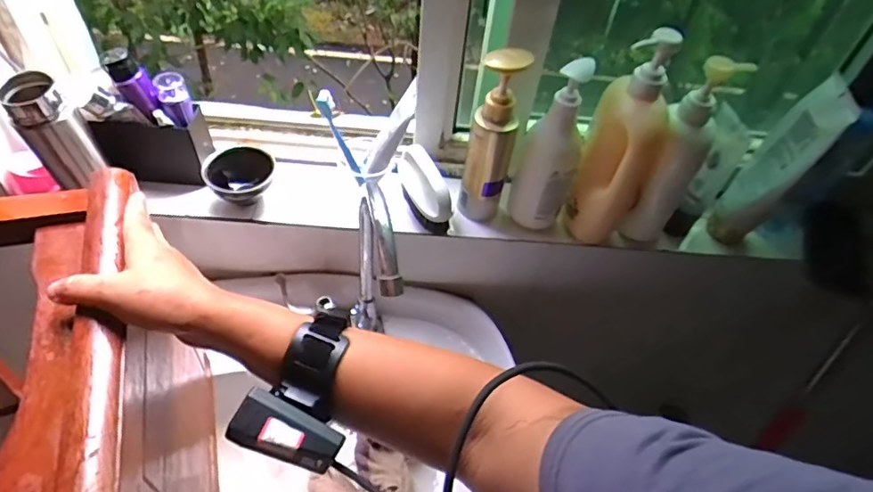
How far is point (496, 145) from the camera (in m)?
0.62
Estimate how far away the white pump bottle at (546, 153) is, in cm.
63.4
